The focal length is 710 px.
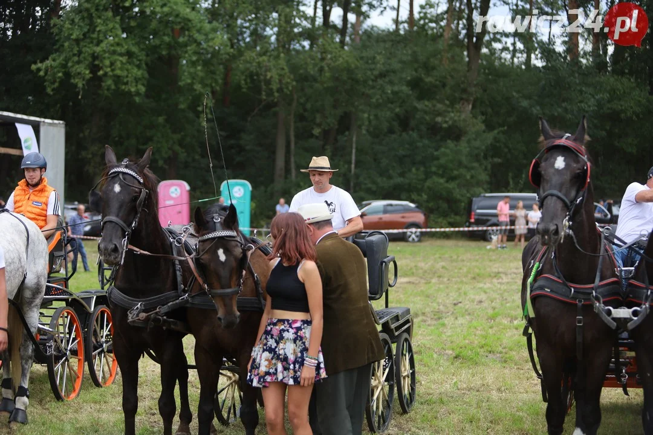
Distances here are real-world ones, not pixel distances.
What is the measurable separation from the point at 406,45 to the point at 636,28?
41.0ft

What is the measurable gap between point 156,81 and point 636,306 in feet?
86.8

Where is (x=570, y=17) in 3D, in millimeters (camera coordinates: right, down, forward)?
(10135, -8327, 29578)

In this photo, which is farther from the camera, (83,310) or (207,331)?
(83,310)

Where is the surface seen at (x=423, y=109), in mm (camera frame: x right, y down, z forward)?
(4511, -5017, 33094)

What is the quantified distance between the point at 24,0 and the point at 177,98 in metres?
6.53

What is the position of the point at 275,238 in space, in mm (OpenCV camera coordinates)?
(-289, 122, 4031)

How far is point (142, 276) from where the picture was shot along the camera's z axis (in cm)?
497

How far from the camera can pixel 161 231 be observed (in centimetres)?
499

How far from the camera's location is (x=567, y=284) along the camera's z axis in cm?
448

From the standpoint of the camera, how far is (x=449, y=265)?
18203mm

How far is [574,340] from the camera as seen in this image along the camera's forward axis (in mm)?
4449

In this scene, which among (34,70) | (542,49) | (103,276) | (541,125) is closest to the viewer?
(541,125)

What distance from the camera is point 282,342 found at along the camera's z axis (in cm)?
400

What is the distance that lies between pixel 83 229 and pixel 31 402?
62.1 ft

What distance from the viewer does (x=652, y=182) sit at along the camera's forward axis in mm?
5082

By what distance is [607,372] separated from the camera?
505 centimetres

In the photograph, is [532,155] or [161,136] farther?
[532,155]

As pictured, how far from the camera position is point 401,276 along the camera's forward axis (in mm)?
16094

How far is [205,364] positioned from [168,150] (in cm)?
2505

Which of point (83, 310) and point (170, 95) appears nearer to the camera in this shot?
point (83, 310)

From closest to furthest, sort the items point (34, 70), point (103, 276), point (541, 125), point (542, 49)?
point (541, 125) < point (103, 276) < point (34, 70) < point (542, 49)

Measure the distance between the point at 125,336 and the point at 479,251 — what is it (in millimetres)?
18816
